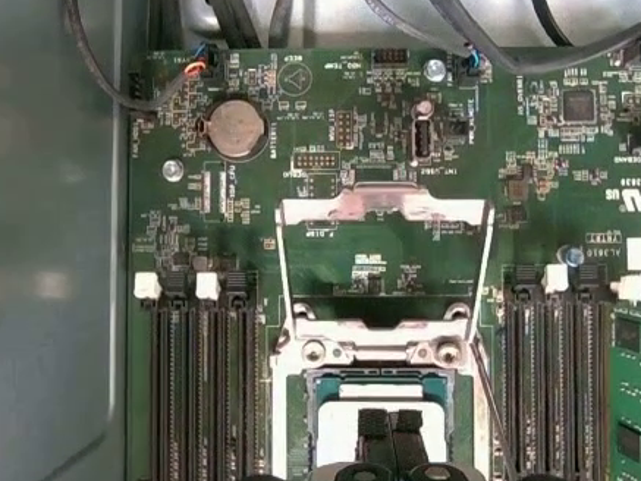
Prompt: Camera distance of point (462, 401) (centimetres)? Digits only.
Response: 20.4

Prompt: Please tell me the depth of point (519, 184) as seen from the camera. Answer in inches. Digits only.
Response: 7.9

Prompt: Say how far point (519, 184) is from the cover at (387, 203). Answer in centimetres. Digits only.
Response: 4.8

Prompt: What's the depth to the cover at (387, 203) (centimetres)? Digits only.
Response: 20.2

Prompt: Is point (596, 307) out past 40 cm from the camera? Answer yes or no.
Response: no

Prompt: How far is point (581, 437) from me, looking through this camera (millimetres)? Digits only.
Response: 199

